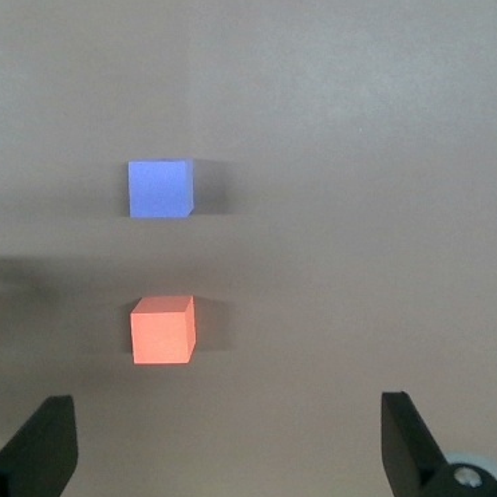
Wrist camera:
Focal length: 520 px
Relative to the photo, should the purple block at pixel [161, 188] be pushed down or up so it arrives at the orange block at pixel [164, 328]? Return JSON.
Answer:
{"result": "down"}
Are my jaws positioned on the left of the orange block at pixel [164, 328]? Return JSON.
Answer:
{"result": false}
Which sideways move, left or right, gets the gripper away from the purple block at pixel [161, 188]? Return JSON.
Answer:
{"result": "right"}
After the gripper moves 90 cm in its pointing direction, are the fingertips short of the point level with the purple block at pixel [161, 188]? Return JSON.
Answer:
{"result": false}
